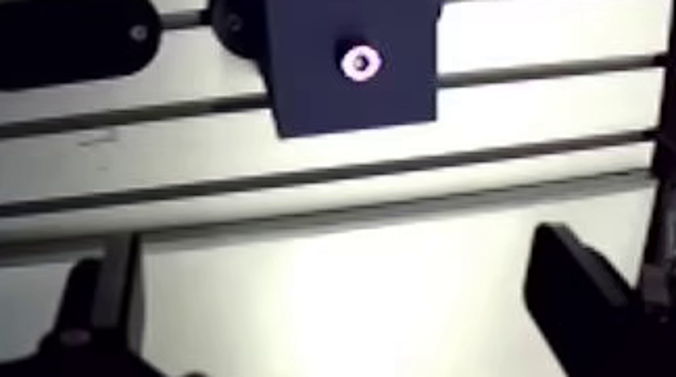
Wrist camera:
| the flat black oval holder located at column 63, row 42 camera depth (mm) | 371 |
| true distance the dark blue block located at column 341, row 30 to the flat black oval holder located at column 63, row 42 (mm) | 139 |
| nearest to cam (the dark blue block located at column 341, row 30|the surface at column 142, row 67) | dark blue block located at column 341, row 30 |
